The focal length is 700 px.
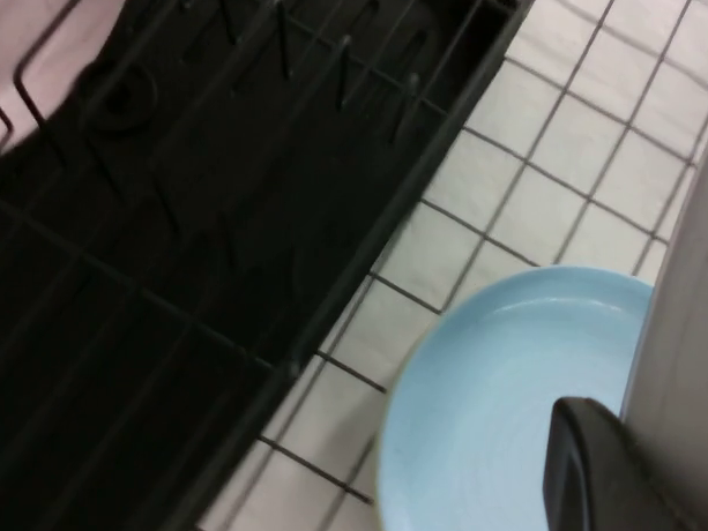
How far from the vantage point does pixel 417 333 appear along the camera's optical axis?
0.36m

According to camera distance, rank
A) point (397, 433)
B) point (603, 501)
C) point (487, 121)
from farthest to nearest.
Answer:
point (487, 121) → point (397, 433) → point (603, 501)

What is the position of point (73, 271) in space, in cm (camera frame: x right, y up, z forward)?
(-13.4, -0.3, 34.0)

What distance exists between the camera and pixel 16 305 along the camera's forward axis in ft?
1.09

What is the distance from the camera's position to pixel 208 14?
38.2 centimetres

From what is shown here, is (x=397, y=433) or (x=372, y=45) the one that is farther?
(x=372, y=45)

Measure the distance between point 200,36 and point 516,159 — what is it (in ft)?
0.60

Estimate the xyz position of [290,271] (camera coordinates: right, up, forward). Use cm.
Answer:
(-3.2, -0.3, 35.5)

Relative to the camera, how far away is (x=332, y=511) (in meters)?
0.34

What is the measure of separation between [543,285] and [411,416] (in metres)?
0.09

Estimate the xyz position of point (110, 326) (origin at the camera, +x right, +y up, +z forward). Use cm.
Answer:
(-11.6, -2.9, 33.6)

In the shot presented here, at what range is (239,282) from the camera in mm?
351

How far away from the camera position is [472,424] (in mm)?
332

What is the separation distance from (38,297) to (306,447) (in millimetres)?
146

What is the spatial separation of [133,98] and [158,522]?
20.9cm

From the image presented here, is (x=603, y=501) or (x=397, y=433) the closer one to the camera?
(x=603, y=501)

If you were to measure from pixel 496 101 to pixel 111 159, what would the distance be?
20.7 centimetres

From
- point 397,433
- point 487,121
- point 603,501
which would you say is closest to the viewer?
point 603,501

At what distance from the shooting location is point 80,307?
0.34 metres

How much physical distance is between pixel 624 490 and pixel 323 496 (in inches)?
10.64

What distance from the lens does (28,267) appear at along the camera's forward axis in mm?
338

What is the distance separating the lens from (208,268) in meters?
0.35
